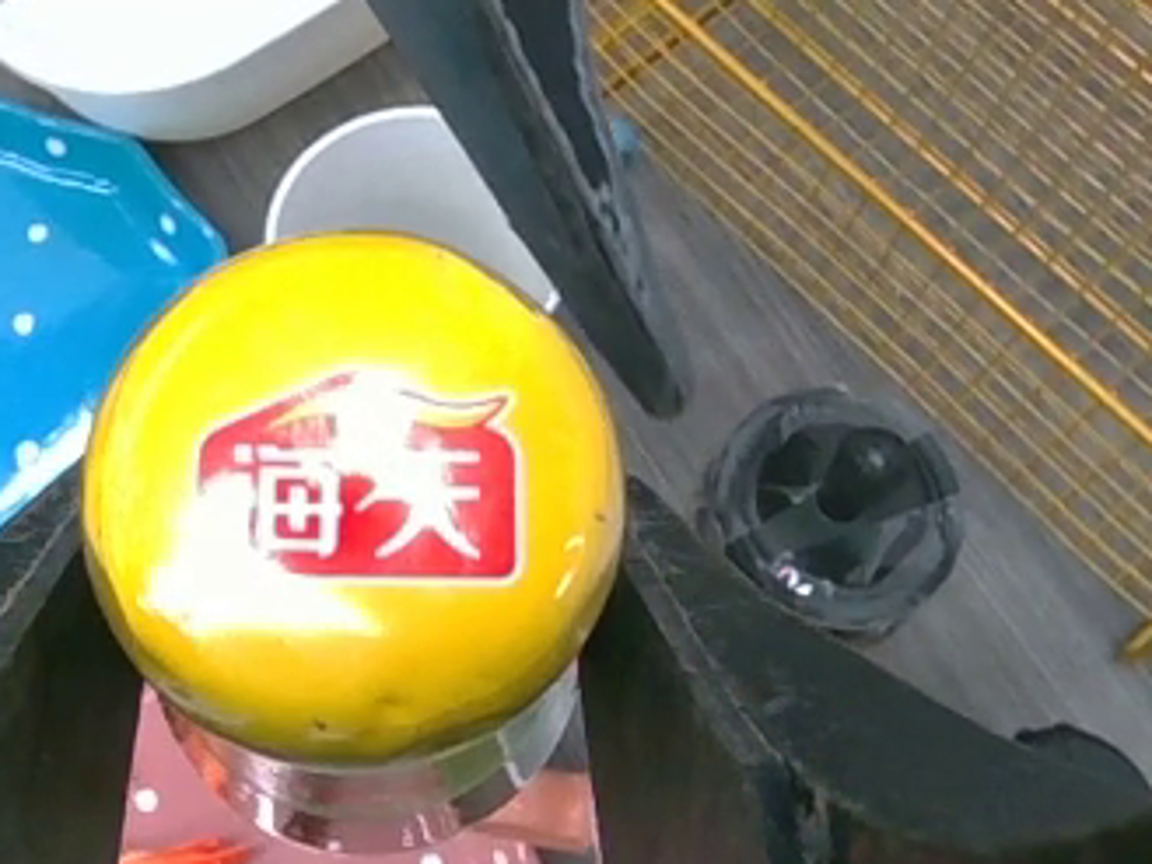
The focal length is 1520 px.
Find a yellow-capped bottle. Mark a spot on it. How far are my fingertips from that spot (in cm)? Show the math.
Where the fingertips would meet: at (365, 491), depth ≈ 14.9 cm
Yellow-capped bottle: at (351, 473), depth ≈ 9.0 cm
Ahead = object depth - fingertip depth = 9.0 - 14.9 = -5.9 cm
Right of the fingertips ≈ 0.0 cm
Down from the fingertips ≈ -0.8 cm
Total distance = √(ahead² + right² + down²) = √((-5.9)² + 0.0² + (-0.8)²) = 6.0 cm
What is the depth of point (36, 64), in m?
0.465
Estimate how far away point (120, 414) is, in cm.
9.6
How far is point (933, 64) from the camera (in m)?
0.543
